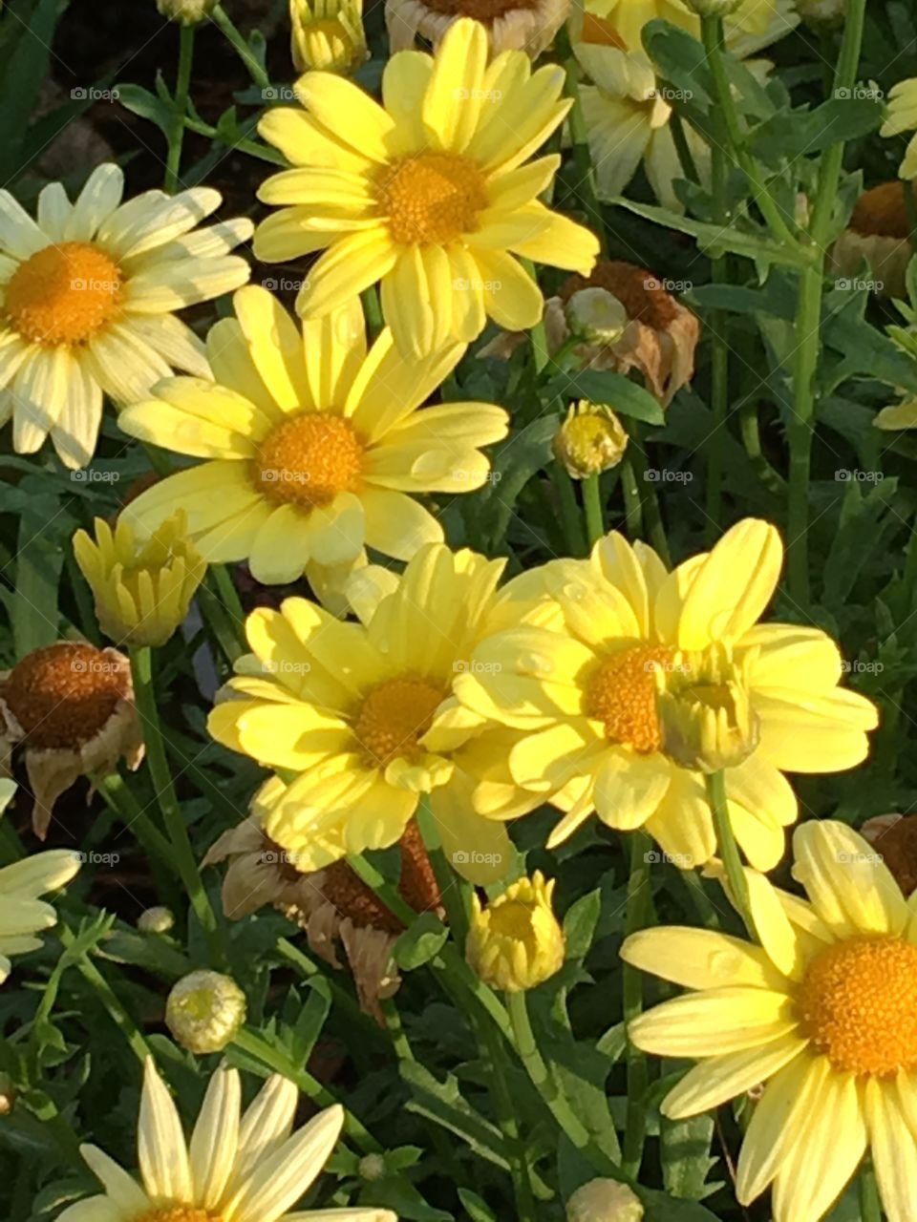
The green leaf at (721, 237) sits 344 mm from the camera.
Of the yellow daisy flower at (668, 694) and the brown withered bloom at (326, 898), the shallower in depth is the yellow daisy flower.
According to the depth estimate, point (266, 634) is 309 mm from the camera.
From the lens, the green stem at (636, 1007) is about 321 mm away.
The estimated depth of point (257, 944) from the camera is 366 mm.
